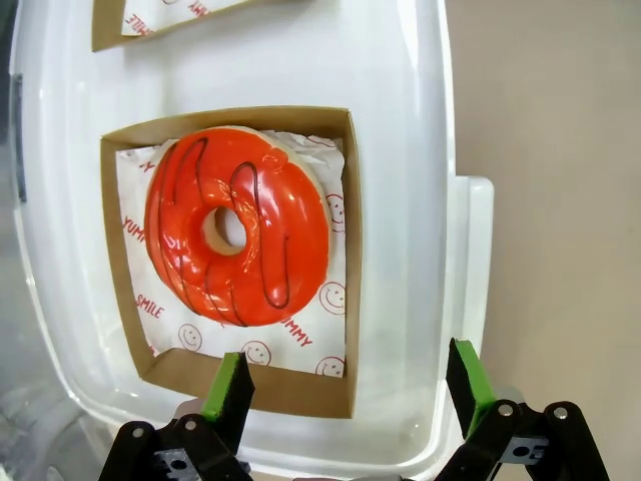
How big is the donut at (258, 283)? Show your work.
Real span ≈ 8.8 cm
Edges: (237, 126), (237, 325)
Apparent span = 325 − 126 = 199 px
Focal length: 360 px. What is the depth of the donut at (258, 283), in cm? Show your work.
Distance from the camera = focal length × real span / apparent span = 360 × 8.8 / 199 = 15.9 cm
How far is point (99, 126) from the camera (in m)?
0.194
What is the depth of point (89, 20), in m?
0.177
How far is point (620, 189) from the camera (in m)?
0.140
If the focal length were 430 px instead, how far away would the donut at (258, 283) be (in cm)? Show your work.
Distance from the camera = focal length × real span / apparent span = 430 × 8.8 / 199 = 19.0 cm
